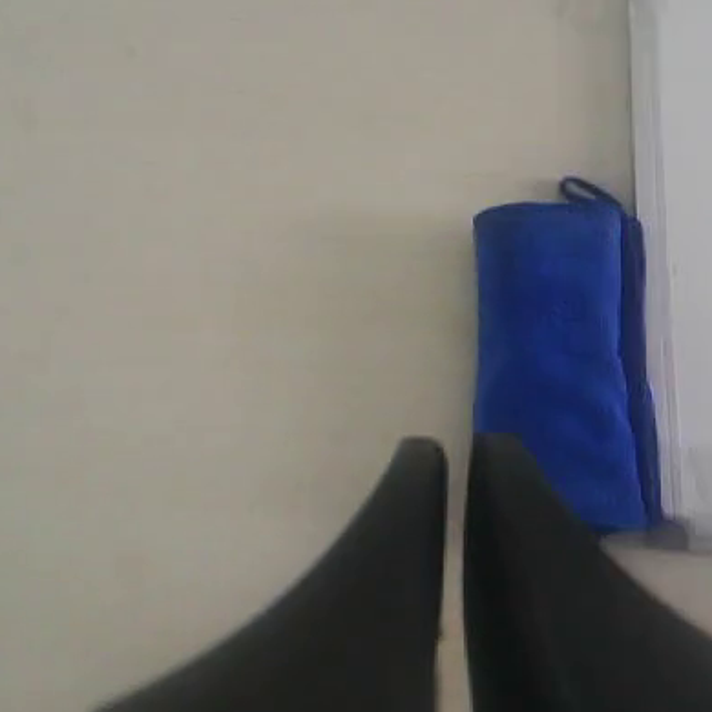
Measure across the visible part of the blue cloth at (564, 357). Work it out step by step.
Physical span ≈ 7.4 cm
Opposite edges: (477, 364), (645, 351)
Apparent span = √((645 − 477)² + (364 − 351)²) = 169 px
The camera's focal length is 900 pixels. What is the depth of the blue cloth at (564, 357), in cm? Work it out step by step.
Distance from the camera = focal length × physical span / apparent span = 900 × 7.4 / 169 = 39.4 cm
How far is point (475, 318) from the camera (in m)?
0.434
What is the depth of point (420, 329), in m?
0.436
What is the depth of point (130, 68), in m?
0.490
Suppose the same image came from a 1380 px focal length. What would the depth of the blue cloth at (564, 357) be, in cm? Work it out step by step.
Distance from the camera = focal length × physical span / apparent span = 1380 × 7.4 / 169 = 60.4 cm
